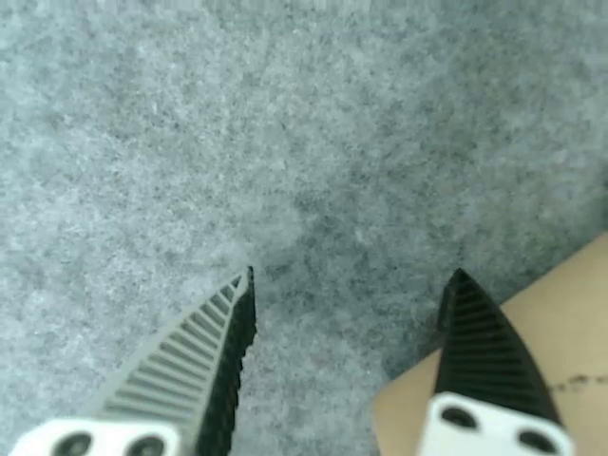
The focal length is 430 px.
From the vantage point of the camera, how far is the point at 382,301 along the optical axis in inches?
6.21

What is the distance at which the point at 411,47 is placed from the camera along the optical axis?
0.139 m

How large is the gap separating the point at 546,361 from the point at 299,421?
104mm

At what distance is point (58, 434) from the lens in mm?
70

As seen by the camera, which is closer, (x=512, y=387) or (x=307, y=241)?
(x=512, y=387)

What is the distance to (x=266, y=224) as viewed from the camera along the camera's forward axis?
15.4 centimetres

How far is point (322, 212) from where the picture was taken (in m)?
0.152

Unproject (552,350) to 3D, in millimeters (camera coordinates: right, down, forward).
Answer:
(56, 27, 94)

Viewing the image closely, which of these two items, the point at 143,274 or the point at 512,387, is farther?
the point at 143,274

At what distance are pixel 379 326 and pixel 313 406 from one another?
0.135ft

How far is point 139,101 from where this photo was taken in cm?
14.8

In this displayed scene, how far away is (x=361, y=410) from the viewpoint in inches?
6.61

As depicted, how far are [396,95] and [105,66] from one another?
9.8 cm

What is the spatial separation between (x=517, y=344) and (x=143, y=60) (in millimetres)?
138

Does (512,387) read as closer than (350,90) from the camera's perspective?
Yes

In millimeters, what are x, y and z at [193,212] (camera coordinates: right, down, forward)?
(-36, -4, 154)

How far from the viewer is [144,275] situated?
159mm
